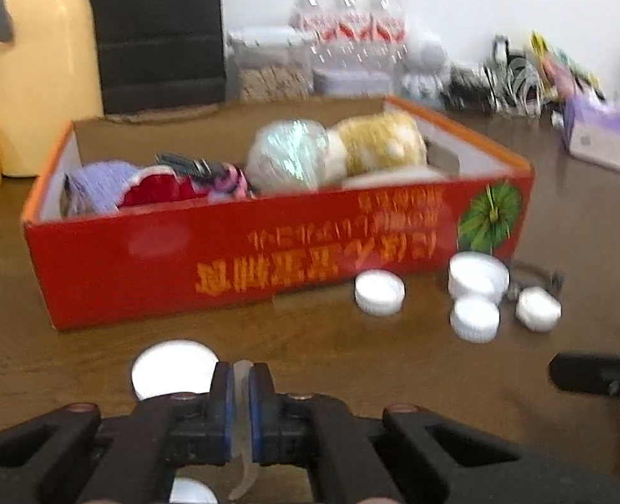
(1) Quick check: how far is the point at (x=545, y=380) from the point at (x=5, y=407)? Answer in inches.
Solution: Somewhere around 11.2 inches.
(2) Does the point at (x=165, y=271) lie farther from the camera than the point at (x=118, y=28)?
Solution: no
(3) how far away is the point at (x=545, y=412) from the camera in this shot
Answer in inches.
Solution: 8.4 inches, roughly.
